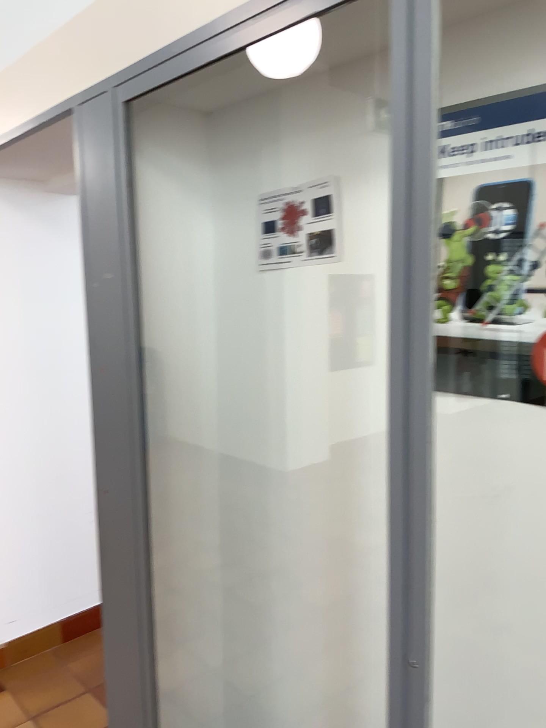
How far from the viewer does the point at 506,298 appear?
122 centimetres

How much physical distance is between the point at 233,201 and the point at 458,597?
1216mm

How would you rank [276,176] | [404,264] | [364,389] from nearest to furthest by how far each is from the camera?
1. [404,264]
2. [364,389]
3. [276,176]

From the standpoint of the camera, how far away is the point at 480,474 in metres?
1.28

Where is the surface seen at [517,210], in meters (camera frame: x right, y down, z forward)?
(0.48, -0.28, 1.18)

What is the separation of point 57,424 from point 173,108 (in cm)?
167

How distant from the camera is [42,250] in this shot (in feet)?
8.85

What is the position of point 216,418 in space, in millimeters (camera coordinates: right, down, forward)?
(-175, 195, 1902)

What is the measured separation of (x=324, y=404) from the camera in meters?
1.61

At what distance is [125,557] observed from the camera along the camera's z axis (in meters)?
1.70

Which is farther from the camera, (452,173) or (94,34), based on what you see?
(94,34)

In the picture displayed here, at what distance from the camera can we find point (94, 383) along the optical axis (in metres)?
1.66

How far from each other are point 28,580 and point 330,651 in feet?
5.54

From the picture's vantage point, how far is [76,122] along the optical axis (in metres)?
1.70

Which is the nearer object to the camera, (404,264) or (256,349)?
(404,264)

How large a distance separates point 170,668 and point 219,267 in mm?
1192

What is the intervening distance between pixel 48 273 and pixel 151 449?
134cm

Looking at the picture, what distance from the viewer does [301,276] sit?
163cm

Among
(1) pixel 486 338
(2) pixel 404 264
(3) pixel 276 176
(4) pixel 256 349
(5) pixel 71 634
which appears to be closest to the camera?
(2) pixel 404 264

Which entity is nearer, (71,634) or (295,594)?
(295,594)

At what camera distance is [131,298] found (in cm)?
160

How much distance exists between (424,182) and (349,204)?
1.99 ft

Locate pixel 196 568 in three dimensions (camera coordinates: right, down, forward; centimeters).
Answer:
(-24, 67, 189)
